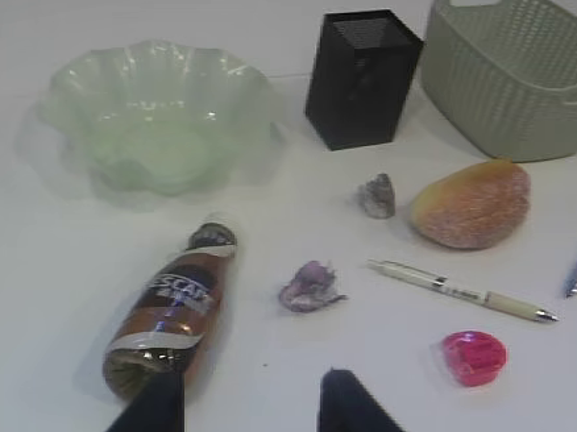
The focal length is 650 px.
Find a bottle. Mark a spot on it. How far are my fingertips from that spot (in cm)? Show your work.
Where the fingertips would meet: pixel (251, 417), depth ≈ 12.0 cm
Bottle: pixel (170, 320), depth ≈ 40.4 cm
Ahead = object depth − fingertip depth = 40.4 − 12.0 = 28.4 cm
Right of the fingertips ≈ -4.5 cm
Down from the fingertips ≈ 1.4 cm
Distance = √(ahead² + right² + down²) = √(28.4² + (-4.5)² + 1.4²) = 28.8 cm
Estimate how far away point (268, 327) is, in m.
0.48
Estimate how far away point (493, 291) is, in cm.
52.2
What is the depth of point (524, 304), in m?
0.51
